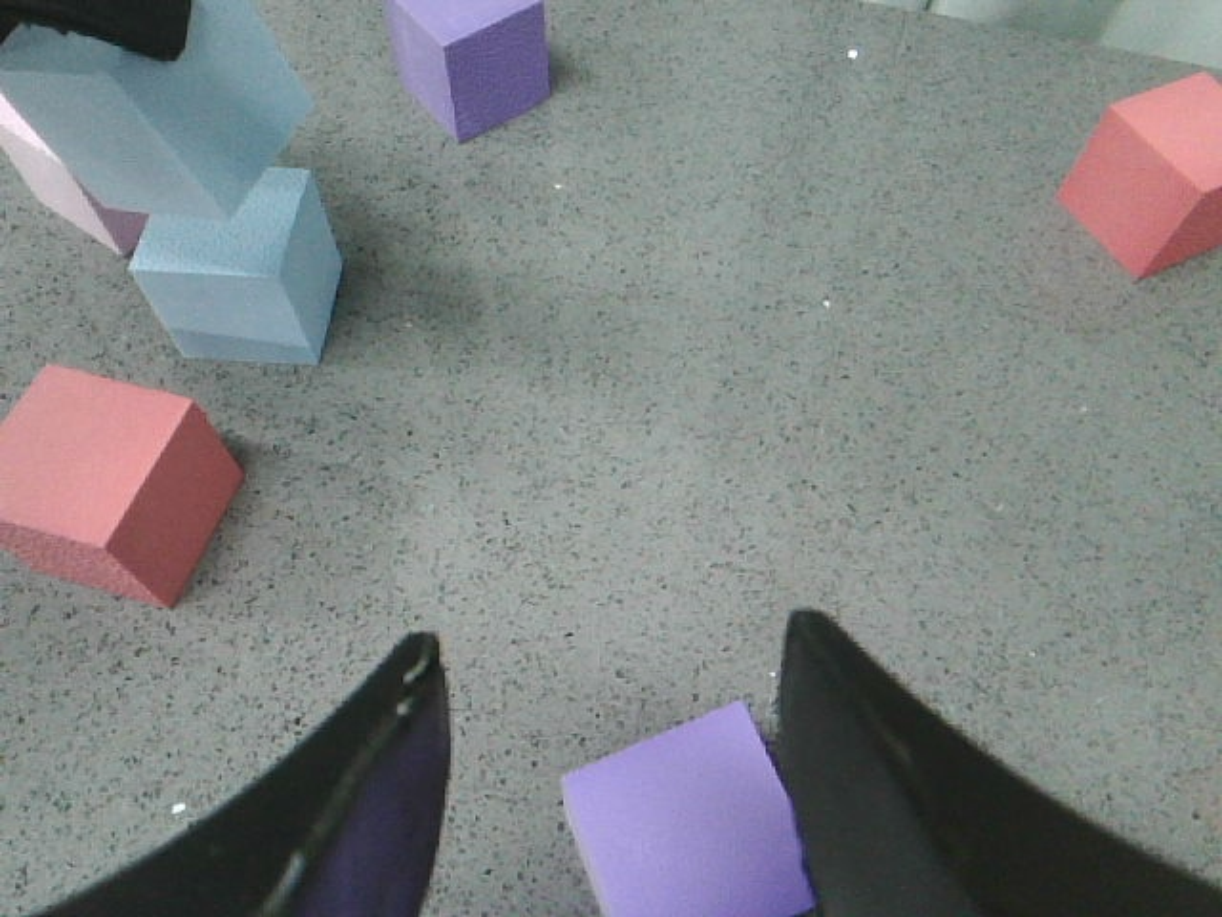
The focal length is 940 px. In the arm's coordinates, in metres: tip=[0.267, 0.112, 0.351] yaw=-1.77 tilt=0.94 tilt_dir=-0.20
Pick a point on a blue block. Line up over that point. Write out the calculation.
Blue block: pixel (239, 287)
Where the gripper would land: (627, 897)
Gap right in the image ~ -0.151 m
Gap up in the image ~ 0.223 m
Image right, in the arm's axes = (cos(yaw), sin(yaw)) = (cos(-1.77), sin(-1.77)) = (-0.198, -0.980)
Image up, in the arm's axes = (-sin(yaw), cos(yaw)) = (0.980, -0.198)
Move = gap right * image right + gap up * image up = -0.151 * (-0.198, -0.980) + 0.223 * (0.980, -0.198) = (0.248, 0.104) m
New position = tip + move = (0.267, 0.112) + (0.248, 0.104) = (0.515, 0.216) m
Distance to move = sqrt(0.248**2 + 0.104**2) = 0.269 m
Lined up already (within 0.02 m)? 0.269 >= 0.02, so no
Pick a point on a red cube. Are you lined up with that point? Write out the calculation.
Red cube: pixel (121, 478)
Where the gripper would land: (627, 897)
Gap right in the image ~ -0.173 m
Gap up in the image ~ 0.132 m
Image right, in the arm's axes = (cos(yaw), sin(yaw)) = (cos(-1.77), sin(-1.77)) = (-0.198, -0.980)
Image up, in the arm's axes = (-sin(yaw), cos(yaw)) = (0.980, -0.198)
Move = gap right * image right + gap up * image up = -0.173 * (-0.198, -0.980) + 0.132 * (0.980, -0.198) = (0.164, 0.143) m
New position = tip + move = (0.267, 0.112) + (0.164, 0.143) = (0.431, 0.255) m
Distance to move = sqrt(0.164**2 + 0.143**2) = 0.218 m
Lined up (within 0.02 m)? 0.218 >= 0.02, so no
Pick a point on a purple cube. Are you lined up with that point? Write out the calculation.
Purple cube: pixel (468, 56)
Where the gripper would land: (627, 897)
Gap right in the image ~ -0.070 m
Gap up in the image ~ 0.371 m
Image right, in the arm's axes = (cos(yaw), sin(yaw)) = (cos(-1.77), sin(-1.77)) = (-0.198, -0.980)
Image up, in the arm's axes = (-sin(yaw), cos(yaw)) = (0.980, -0.198)
Move = gap right * image right + gap up * image up = -0.070 * (-0.198, -0.980) + 0.371 * (0.980, -0.198) = (0.377, -0.005) m
New position = tip + move = (0.267, 0.112) + (0.377, -0.005) = (0.644, 0.107) m
Distance to move = sqrt(0.377**2 + (-0.005)**2) = 0.377 m
Lined up (within 0.02 m)? 0.377 >= 0.02, so no
